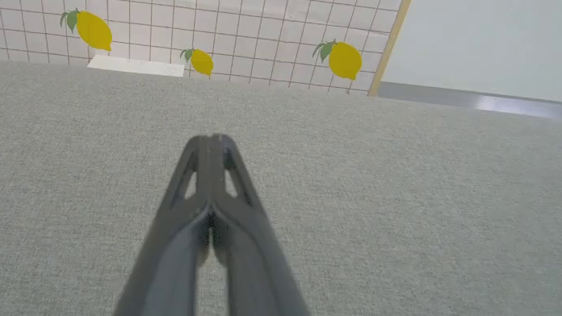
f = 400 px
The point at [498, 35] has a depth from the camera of 119.1 centimetres.
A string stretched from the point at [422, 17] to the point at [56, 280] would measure 113.6 centimetres.
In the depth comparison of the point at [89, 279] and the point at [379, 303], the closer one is the point at [89, 279].
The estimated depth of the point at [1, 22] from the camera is 80.1 centimetres.
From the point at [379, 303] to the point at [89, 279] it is 16.1 centimetres.
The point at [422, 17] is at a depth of 112.2 centimetres.
